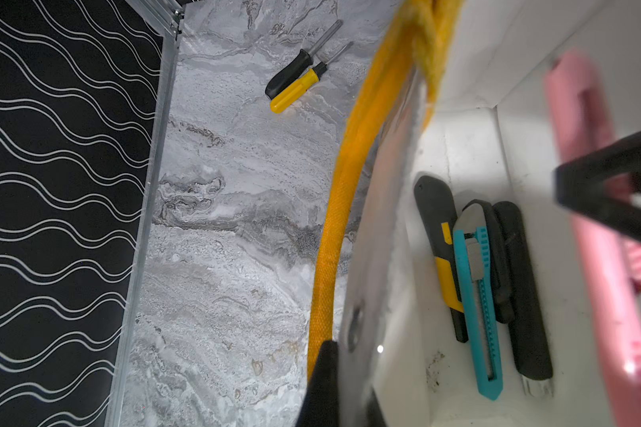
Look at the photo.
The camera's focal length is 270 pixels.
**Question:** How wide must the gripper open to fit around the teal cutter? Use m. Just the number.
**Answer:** 0.027

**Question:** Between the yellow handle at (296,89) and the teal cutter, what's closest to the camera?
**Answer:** teal cutter

